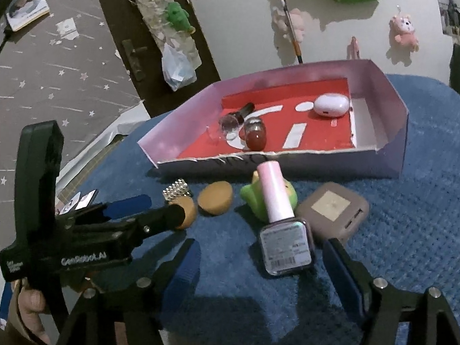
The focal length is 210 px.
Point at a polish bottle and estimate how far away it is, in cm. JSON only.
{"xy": [286, 241], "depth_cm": 12.9}
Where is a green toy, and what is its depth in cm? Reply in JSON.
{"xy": [251, 193], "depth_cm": 16.5}
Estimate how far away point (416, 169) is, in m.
0.164
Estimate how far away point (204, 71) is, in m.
1.326
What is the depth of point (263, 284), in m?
0.138
